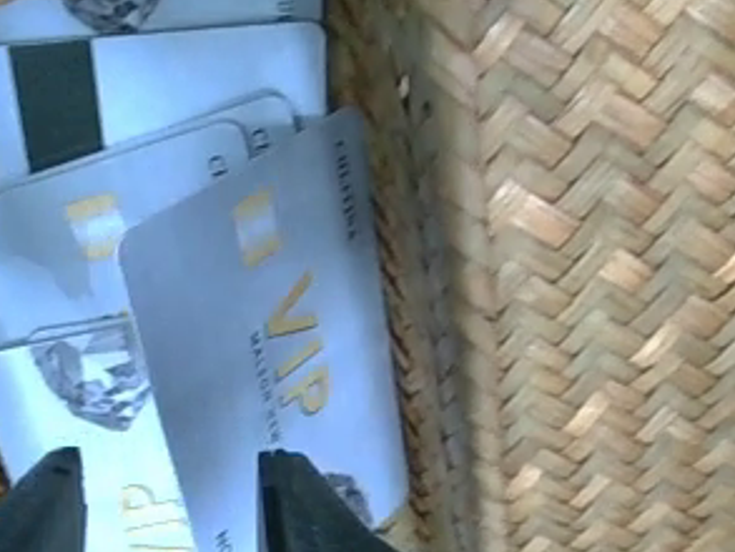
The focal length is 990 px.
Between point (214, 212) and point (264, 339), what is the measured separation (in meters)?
0.026

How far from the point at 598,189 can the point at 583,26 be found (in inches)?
1.23

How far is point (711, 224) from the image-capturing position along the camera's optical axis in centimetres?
19.7

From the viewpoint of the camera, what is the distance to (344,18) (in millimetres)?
156

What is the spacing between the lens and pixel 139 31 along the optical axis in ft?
0.489

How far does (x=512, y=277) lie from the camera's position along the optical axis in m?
0.194

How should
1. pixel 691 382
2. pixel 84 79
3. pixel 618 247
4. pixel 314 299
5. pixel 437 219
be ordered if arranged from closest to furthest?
pixel 437 219 < pixel 84 79 < pixel 314 299 < pixel 618 247 < pixel 691 382

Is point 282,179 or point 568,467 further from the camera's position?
point 568,467

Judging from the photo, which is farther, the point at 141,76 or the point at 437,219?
the point at 141,76

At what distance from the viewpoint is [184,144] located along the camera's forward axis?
0.511 feet

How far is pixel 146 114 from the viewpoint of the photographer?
0.503 ft

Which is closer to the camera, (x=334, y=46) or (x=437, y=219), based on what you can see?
(x=437, y=219)

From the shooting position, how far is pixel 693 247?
0.199 meters

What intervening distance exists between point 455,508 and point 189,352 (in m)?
0.052

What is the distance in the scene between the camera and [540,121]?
0.178 meters

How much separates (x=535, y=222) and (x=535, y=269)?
10 millimetres

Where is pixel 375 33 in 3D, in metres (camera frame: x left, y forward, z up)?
(-0.001, 0.155, 0.037)

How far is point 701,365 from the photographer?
21.5 cm

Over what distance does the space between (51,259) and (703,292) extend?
0.127 metres

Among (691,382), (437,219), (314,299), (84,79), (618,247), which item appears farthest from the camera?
(691,382)

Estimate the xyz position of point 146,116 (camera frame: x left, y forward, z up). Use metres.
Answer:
(0.035, 0.154, 0.025)

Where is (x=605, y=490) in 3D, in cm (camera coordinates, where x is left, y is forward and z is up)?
(-5.3, 23.0, -4.9)

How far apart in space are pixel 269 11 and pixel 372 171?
30 mm
